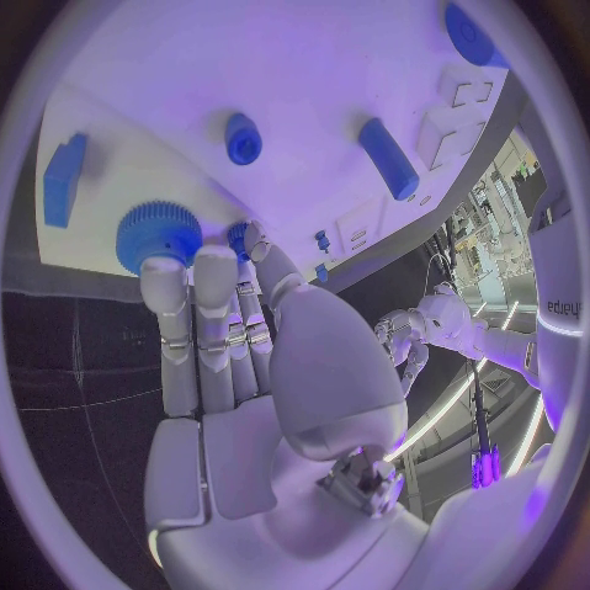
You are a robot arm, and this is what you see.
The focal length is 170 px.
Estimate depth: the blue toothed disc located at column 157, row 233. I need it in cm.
Maybe 7.3 centimetres.
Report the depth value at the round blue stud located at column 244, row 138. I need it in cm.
Estimated at 4.5 centimetres.
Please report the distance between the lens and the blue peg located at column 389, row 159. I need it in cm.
6.4 centimetres, roughly.
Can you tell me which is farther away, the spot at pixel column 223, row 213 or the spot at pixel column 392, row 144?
The spot at pixel column 223, row 213 is the more distant one.
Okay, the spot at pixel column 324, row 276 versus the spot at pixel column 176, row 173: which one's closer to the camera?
Pretty sure it's the spot at pixel column 176, row 173.
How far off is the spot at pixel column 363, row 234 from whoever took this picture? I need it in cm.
Somewhere near 22.5 centimetres.
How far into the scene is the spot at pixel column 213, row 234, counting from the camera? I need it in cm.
Roughly 11.6 centimetres from the viewpoint.
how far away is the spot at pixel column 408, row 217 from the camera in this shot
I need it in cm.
About 24.1 centimetres.
